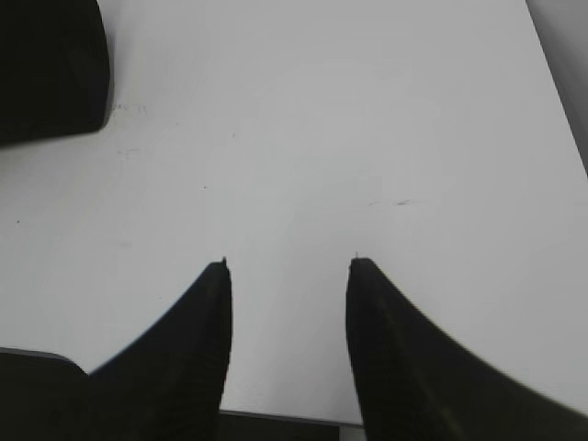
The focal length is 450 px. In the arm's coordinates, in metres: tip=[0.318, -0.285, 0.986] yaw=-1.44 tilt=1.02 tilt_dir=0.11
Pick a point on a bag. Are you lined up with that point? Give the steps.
Bag: pixel (50, 69)
Spot straight below the gripper: (278, 422)
Error right in the picture: about -0.184 m
Error up in the picture: about 0.251 m
Picture right, in the arm's axes = (cos(yaw), sin(yaw)) = (cos(-1.44), sin(-1.44)) = (0.130, -0.991)
Picture up, in the arm's axes = (-sin(yaw), cos(yaw)) = (0.991, 0.130)
Move = error right * picture right + error up * picture up = -0.184 * (0.130, -0.991) + 0.251 * (0.991, 0.130) = (0.225, 0.215) m
Target = tip + move = (0.318, -0.285) + (0.225, 0.215) = (0.543, -0.070) m
Distance to move = sqrt(0.225^2 + 0.215^2) = 0.311 m
Lined up (within 0.02 m)? 0.311 >= 0.02, so no
